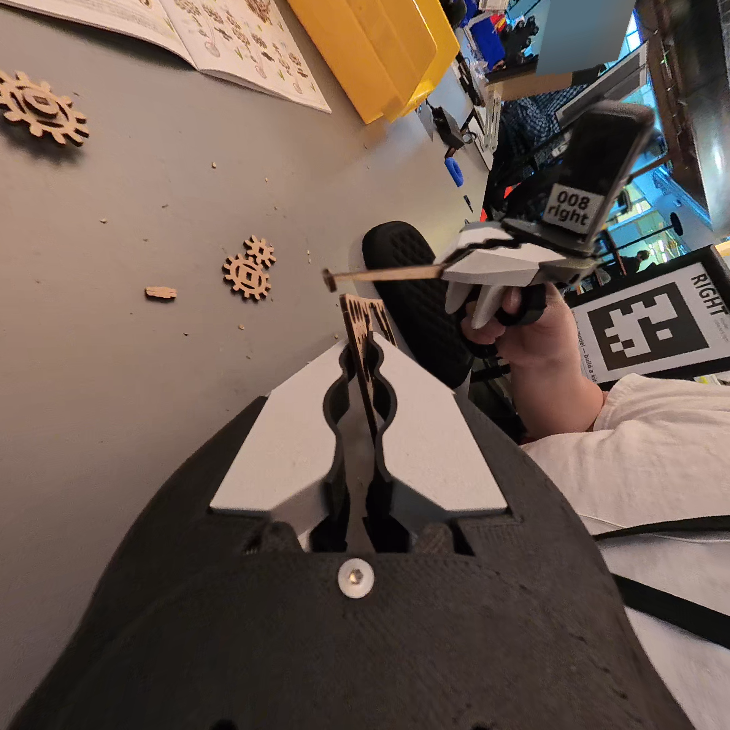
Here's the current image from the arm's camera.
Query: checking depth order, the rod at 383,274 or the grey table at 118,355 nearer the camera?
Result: the grey table
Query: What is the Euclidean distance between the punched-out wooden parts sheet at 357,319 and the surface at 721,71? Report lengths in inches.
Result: about 272.0 in
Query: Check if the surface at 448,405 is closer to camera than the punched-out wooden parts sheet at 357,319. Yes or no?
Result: yes
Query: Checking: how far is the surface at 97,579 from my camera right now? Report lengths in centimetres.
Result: about 10.5 cm
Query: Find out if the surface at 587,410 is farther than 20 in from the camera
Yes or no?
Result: no
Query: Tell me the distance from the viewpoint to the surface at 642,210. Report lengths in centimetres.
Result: about 495.3 cm
